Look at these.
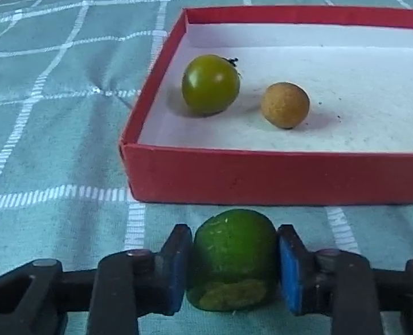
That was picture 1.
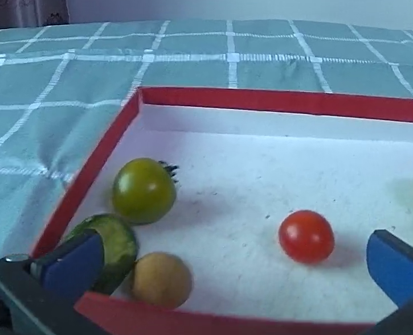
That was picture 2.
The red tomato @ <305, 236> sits 19.4 cm from the camera.
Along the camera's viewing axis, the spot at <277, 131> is 30.3 cm out.
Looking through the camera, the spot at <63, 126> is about 32.4 cm away.
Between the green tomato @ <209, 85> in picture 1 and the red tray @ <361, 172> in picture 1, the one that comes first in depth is the red tray.
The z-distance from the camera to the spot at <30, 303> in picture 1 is 8.0 cm.
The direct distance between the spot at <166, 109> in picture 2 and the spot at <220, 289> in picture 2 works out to 15.7 cm.
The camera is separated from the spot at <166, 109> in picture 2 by 30.9 cm.
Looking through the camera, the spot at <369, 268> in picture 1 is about 9.3 cm away.
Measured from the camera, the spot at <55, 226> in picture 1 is 19.0 cm away.
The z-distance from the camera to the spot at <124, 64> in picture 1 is 32.1 cm.
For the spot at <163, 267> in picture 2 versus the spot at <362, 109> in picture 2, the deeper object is the spot at <362, 109> in picture 2.
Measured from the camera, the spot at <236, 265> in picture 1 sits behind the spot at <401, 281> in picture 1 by 4.0 cm.
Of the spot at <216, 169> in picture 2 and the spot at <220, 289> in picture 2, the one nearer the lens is the spot at <220, 289> in picture 2.
